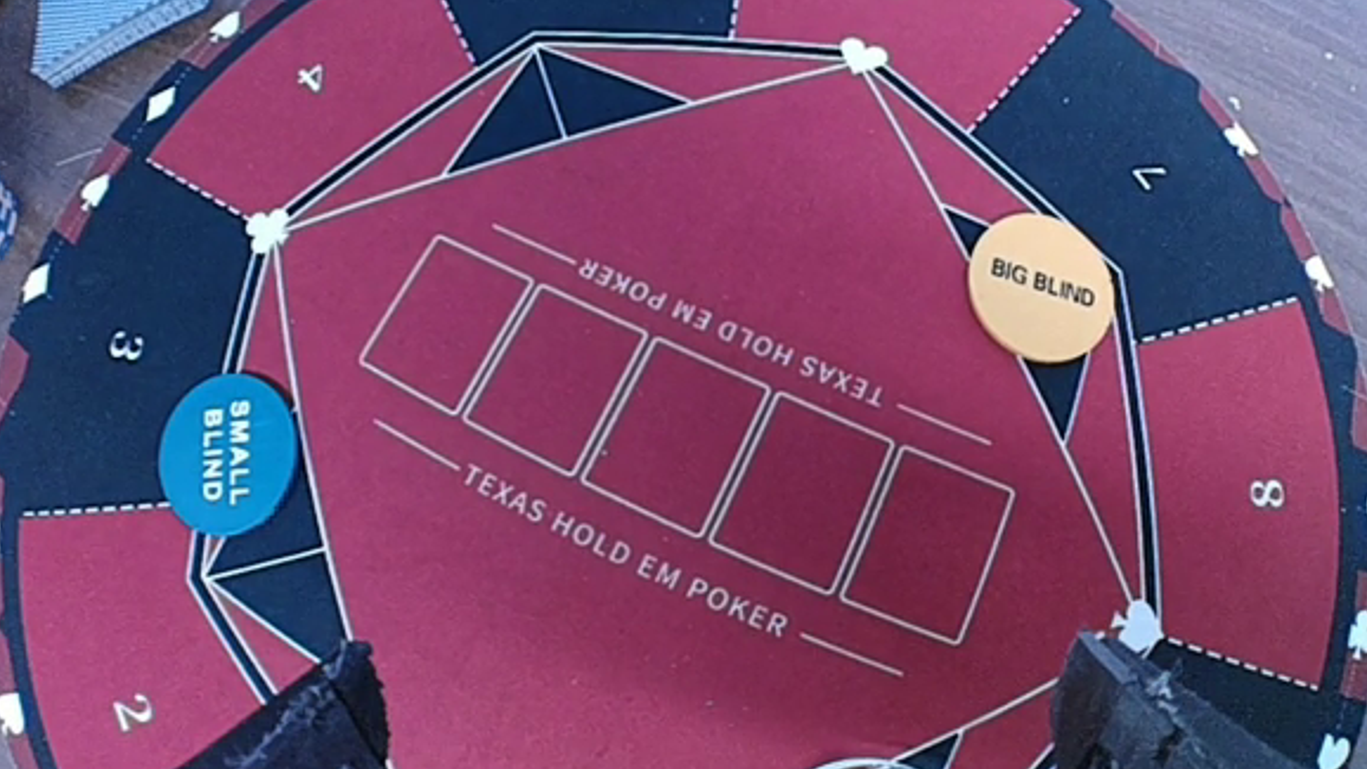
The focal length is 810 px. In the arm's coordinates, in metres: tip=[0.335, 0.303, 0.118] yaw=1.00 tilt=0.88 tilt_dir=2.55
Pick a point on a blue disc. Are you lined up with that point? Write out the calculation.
Blue disc: at (228, 450)
Spot straight below the gripper: (721, 677)
Gap right in the image ≈ -0.142 m
Gap up in the image ≈ 0.054 m
Image right, in the arm's axes = (cos(yaw), sin(yaw)) = (cos(1.00), sin(1.00)) = (0.540, 0.841)
Image up, in the arm's axes = (-sin(yaw), cos(yaw)) = (-0.841, 0.540)
Move = gap right · image right + gap up · image up = -0.142 · (0.540, 0.841) + 0.054 · (-0.841, 0.540) = (-0.122, -0.090) m
Target = tip + move = (0.335, 0.303) + (-0.122, -0.090) = (0.213, 0.213) m
Length of the move = √((-0.122)² + (-0.090)²) = 0.152 m
Lined up (within 0.02 m)? 0.152 ≥ 0.02, so no
